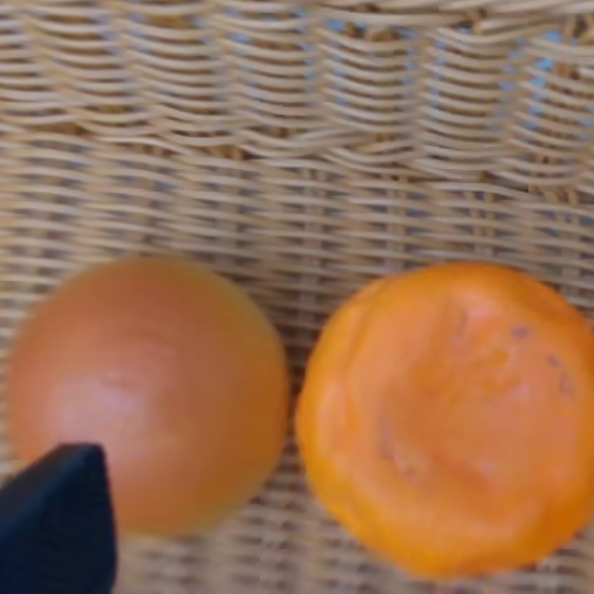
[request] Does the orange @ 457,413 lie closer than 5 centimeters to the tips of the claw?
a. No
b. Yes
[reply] a
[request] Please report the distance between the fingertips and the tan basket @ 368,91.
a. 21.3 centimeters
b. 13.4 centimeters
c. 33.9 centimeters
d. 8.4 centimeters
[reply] b
